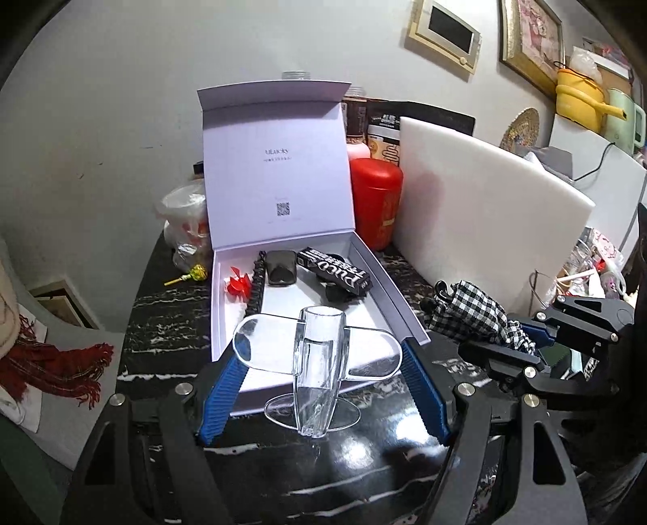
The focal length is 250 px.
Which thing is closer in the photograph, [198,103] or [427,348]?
[427,348]

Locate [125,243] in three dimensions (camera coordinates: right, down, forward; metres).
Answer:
(-0.526, -0.079, 0.506)

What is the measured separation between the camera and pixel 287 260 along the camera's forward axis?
354 mm

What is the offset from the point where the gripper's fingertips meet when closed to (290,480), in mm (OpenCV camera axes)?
(-31, 165, 46)

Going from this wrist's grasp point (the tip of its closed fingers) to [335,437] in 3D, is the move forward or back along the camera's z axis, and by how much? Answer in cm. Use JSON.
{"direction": "forward", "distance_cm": 8.4}

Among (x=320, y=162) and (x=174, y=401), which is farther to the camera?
(x=320, y=162)

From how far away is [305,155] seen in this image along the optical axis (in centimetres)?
35.0

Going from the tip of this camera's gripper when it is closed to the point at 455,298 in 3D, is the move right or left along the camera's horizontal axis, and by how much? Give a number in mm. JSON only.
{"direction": "right", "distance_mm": 72}

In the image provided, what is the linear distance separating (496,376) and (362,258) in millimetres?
292

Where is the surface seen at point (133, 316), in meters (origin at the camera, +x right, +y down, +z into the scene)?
(-0.299, 0.069, 0.306)

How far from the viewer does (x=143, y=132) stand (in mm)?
366

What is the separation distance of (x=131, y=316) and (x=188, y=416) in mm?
364

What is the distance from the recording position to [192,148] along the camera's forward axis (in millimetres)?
432

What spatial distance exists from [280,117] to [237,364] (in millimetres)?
363

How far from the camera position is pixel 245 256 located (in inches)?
14.37

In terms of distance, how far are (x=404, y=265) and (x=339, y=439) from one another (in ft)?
1.037

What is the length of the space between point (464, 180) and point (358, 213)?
18.2 centimetres

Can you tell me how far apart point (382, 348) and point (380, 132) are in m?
0.456

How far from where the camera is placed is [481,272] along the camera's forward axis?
0.314 m

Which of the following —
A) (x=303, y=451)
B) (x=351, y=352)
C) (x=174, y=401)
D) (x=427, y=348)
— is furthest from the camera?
(x=427, y=348)

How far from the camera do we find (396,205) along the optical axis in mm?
404

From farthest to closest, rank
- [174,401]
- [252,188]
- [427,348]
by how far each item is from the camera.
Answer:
[252,188]
[427,348]
[174,401]

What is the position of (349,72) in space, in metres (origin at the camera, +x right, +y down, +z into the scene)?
(0.060, -0.440, 0.411)

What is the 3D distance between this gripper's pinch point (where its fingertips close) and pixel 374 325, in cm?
21.0

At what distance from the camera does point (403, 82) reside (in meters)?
0.446

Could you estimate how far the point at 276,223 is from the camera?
0.361 m
